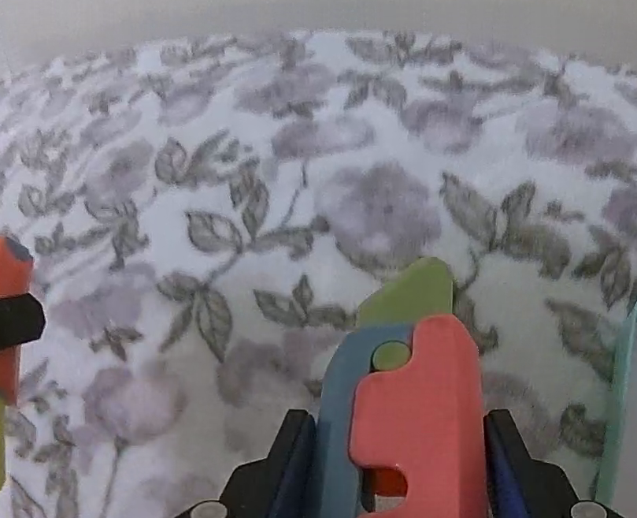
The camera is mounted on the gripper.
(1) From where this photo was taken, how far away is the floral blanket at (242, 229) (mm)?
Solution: 269mm
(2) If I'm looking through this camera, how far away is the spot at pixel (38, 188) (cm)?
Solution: 36.6cm
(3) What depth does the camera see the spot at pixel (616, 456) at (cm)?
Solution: 13.1cm
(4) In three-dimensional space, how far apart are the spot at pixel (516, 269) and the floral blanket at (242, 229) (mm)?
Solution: 148mm
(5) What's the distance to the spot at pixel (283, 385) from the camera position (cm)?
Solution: 20.7cm
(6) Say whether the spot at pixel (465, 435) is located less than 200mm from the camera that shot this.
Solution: yes
